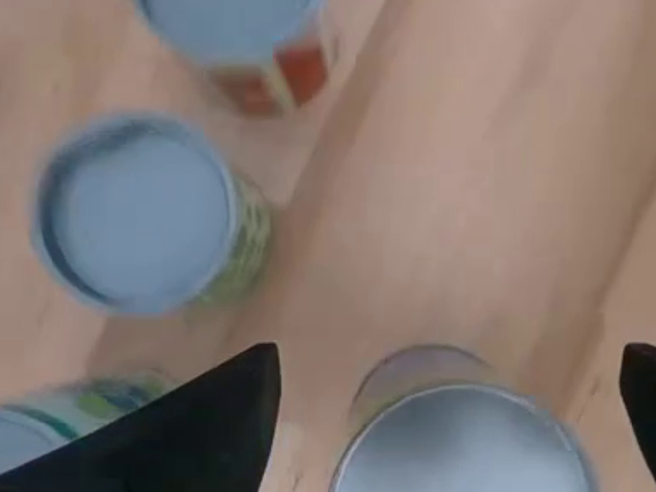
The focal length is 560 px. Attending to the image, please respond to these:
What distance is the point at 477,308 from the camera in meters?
0.223

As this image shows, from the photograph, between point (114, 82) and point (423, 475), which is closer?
point (423, 475)

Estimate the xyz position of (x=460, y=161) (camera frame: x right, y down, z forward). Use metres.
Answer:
(0.056, -0.035, 0.229)

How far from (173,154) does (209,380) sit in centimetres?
11.4

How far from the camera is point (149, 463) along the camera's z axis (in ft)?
0.209

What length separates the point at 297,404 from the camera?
227mm

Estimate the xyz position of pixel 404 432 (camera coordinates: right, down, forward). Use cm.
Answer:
(1.8, 4.3, 12.7)

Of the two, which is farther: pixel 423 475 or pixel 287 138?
pixel 287 138

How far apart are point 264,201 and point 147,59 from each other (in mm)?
78

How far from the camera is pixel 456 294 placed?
22.5 centimetres

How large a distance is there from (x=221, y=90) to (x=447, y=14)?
0.330 ft

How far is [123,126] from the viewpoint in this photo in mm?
184

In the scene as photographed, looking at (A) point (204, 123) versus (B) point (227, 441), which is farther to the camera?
(A) point (204, 123)

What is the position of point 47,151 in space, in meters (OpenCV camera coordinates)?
(-0.112, -0.038, 0.244)

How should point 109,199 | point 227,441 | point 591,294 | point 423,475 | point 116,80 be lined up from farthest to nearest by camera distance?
point 116,80, point 591,294, point 109,199, point 423,475, point 227,441

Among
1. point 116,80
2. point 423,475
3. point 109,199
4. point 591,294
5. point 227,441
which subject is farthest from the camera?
point 116,80

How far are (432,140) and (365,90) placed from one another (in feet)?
0.115

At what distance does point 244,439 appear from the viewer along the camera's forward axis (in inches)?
3.44

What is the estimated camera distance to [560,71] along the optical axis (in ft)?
0.748

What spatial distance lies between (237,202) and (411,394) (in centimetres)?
8.5

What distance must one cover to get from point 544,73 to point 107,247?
0.181m

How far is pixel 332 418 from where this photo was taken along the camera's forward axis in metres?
0.225

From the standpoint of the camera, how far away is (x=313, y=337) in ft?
0.750
